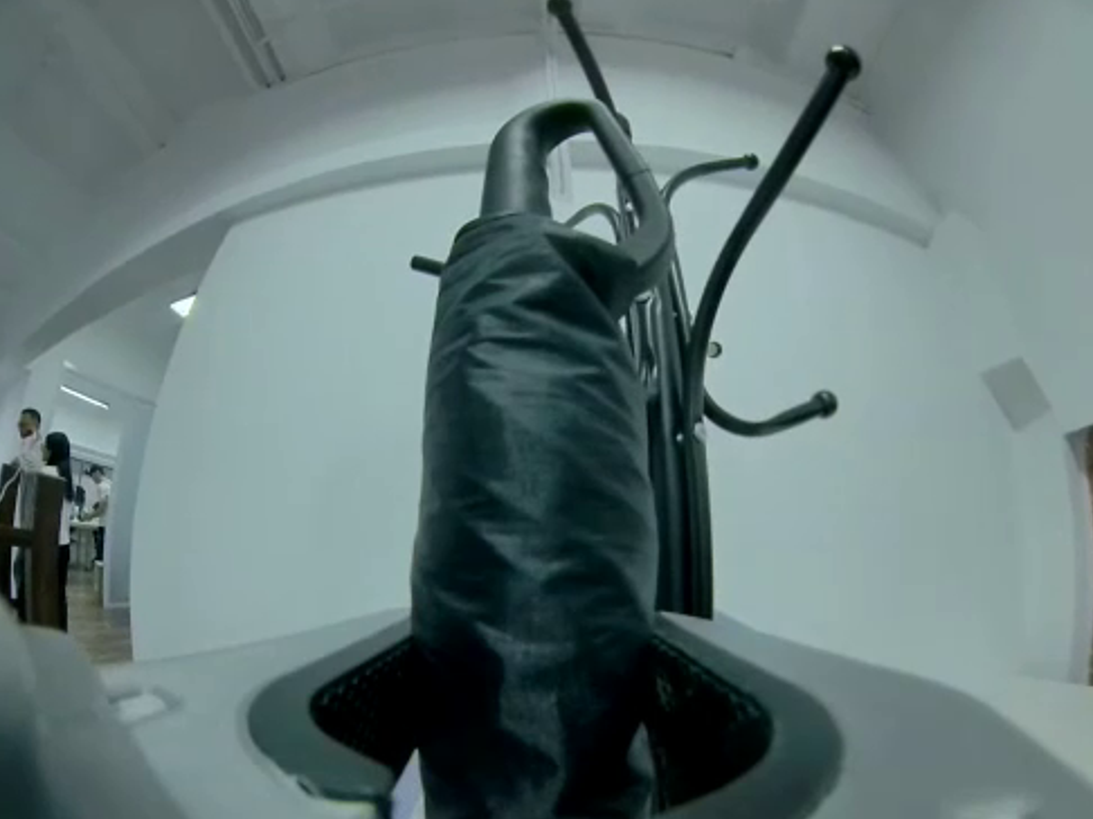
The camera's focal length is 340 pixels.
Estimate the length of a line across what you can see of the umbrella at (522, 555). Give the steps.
Real span ≈ 6.5 cm
Edge pixels: (414, 555), (657, 555)
Span in the image = 657 - 414 = 243 px
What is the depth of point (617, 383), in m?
0.091
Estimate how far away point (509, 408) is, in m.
0.082
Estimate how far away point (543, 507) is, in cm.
7.7
